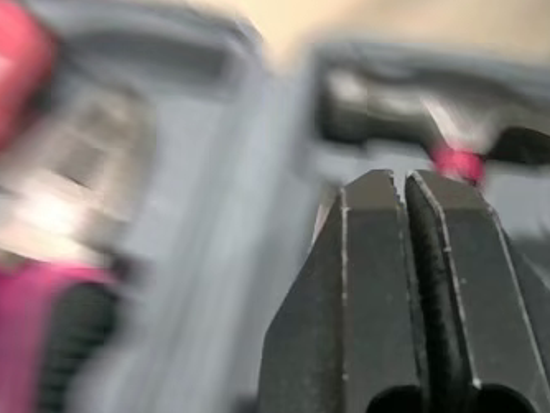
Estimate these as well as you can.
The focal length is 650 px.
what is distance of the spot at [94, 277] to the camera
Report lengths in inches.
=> 5
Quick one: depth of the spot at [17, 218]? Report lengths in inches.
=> 6
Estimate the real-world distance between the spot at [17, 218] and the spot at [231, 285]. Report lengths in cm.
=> 5
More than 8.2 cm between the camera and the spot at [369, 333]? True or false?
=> False.
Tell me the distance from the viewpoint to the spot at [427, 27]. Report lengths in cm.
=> 24
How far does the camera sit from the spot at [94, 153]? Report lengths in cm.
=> 16
